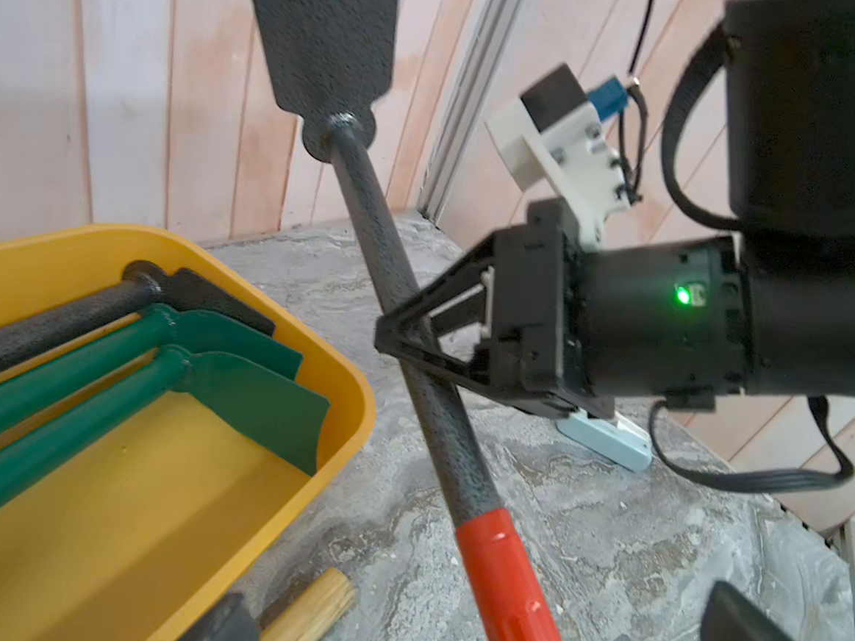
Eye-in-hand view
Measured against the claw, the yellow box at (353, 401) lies left.
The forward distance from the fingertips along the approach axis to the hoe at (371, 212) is 18.5 centimetres.
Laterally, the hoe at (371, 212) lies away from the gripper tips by 5.4 centimetres left.
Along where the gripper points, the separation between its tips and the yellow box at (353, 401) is 21.5 centimetres.
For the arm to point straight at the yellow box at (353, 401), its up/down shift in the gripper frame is 10.6 centimetres down.
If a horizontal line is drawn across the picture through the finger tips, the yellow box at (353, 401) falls above it.
